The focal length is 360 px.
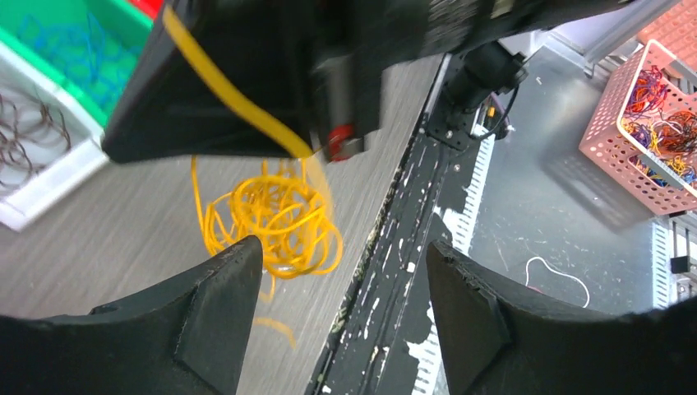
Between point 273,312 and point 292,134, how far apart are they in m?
0.311

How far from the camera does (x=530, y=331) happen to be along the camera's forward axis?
64 millimetres

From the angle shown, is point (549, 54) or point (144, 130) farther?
point (549, 54)

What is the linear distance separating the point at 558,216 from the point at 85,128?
655mm

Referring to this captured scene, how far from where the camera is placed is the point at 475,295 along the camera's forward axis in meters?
0.090

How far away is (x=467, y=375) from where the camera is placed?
0.320 feet

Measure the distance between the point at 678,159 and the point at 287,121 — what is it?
80.0 cm

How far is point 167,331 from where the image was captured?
7.1cm

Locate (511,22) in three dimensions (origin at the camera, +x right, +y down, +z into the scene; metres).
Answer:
(0.054, -0.058, 0.116)

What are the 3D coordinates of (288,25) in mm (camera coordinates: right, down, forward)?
(-16, -47, 95)

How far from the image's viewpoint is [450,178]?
1.753 ft

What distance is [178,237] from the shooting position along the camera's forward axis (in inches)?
15.62

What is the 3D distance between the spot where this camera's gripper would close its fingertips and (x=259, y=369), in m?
0.294

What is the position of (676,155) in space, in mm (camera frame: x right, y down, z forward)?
(617, -84, 661)

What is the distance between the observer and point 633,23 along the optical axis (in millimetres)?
687

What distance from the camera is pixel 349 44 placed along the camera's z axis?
0.321ft

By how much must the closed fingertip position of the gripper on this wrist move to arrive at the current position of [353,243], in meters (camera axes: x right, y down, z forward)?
(0.009, 0.039, 0.307)

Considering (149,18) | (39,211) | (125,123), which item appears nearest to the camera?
(125,123)

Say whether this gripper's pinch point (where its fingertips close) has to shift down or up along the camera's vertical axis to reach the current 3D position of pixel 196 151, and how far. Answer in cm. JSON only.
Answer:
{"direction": "up", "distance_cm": 3.7}

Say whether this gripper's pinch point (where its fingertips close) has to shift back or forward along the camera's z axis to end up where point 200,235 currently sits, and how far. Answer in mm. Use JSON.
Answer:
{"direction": "forward", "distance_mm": 255}

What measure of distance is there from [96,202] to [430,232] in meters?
0.405

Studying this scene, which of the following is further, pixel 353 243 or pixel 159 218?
pixel 353 243

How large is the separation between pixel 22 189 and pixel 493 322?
1.382 ft

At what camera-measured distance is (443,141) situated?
1.811 feet

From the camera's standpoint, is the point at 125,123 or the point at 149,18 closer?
the point at 125,123

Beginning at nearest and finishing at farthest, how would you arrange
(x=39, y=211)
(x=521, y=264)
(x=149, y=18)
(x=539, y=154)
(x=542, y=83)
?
(x=39, y=211) < (x=149, y=18) < (x=521, y=264) < (x=539, y=154) < (x=542, y=83)

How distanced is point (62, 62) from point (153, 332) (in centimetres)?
50.4
